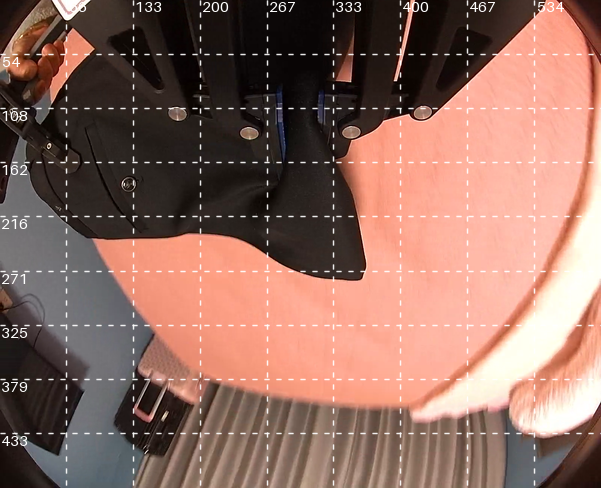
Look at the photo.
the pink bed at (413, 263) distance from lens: 23 centimeters
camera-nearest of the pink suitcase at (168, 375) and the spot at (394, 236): the spot at (394, 236)
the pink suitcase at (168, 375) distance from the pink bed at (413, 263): 163 centimeters
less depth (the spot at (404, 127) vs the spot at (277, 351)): the spot at (404, 127)
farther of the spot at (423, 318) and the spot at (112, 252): the spot at (112, 252)
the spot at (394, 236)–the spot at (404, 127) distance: 11 centimeters
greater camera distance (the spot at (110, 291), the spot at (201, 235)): the spot at (110, 291)
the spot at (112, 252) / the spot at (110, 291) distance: 108 centimeters
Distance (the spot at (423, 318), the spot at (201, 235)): 33 centimeters
